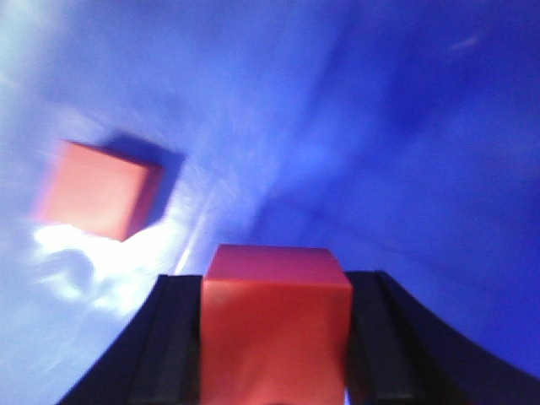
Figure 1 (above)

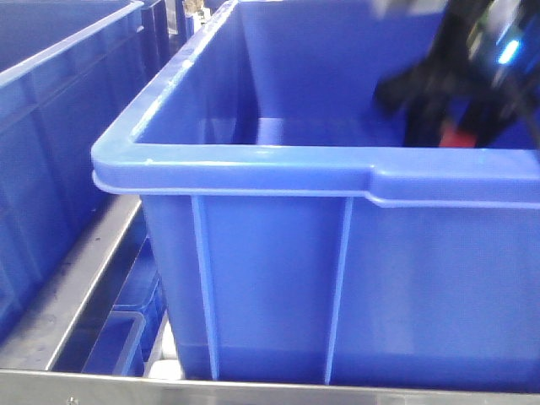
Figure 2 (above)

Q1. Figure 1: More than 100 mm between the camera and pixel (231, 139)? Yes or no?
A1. yes

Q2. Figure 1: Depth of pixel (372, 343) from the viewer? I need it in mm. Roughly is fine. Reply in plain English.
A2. Pixel (372, 343) sits 87 mm from the camera.

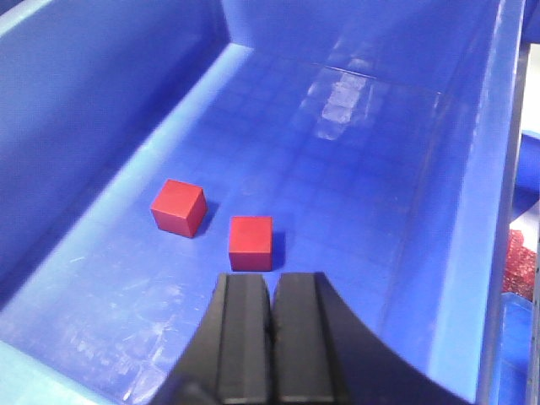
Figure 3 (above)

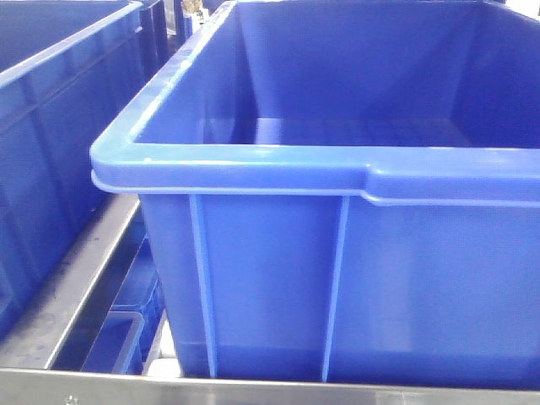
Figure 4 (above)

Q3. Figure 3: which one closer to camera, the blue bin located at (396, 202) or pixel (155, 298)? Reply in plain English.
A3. In the depth comparison of the blue bin located at (396, 202) and pixel (155, 298), the closer one is pixel (155, 298).

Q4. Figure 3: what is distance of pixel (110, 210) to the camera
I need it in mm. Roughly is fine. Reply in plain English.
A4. Pixel (110, 210) lies at roughly 412 mm from the camera.

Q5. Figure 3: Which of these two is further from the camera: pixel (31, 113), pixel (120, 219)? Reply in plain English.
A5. Of pixel (31, 113) and pixel (120, 219), the more remote from the camera is pixel (120, 219).

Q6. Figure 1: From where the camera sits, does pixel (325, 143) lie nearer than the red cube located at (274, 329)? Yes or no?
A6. no

